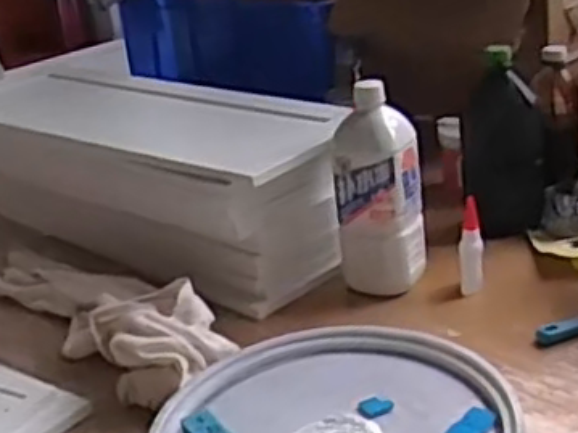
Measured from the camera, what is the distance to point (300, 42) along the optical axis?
62.83 inches

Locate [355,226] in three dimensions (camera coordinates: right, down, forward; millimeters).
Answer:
(73, 10, 1040)

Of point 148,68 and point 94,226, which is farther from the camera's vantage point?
point 148,68

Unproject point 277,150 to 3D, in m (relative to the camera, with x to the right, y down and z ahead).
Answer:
(-0.012, -0.078, 1.119)

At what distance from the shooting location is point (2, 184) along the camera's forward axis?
1423mm

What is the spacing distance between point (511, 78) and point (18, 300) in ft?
2.07

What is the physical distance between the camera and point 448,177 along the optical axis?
1.29 metres

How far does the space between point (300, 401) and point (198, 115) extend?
0.54 meters

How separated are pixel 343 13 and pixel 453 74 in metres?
0.28

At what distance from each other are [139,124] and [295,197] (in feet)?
0.87

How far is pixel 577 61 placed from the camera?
4.992 feet

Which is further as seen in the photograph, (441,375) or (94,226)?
(94,226)

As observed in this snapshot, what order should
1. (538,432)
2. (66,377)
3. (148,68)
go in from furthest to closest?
(148,68)
(66,377)
(538,432)

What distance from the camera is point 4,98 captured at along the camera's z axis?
1.45 meters

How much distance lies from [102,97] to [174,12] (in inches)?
19.10

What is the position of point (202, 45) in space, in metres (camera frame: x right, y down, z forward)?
(-0.162, -0.323, 1.807)

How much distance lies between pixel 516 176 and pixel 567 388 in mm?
371

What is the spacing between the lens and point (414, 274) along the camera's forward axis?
41.81 inches

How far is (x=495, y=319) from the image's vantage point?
0.99 m

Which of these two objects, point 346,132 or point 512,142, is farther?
point 512,142

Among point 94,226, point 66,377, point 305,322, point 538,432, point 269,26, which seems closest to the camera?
point 538,432

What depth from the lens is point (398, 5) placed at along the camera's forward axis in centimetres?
148.5

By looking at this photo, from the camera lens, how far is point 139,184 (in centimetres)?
111.9
